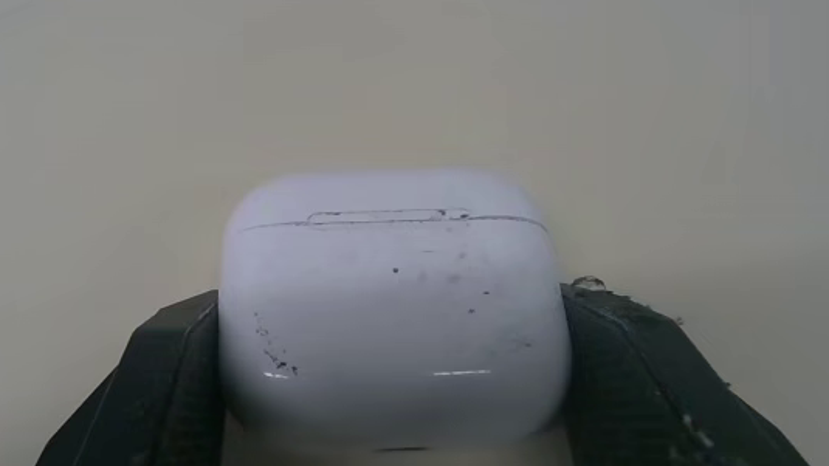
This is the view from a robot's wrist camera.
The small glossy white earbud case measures 0.047 meters across.
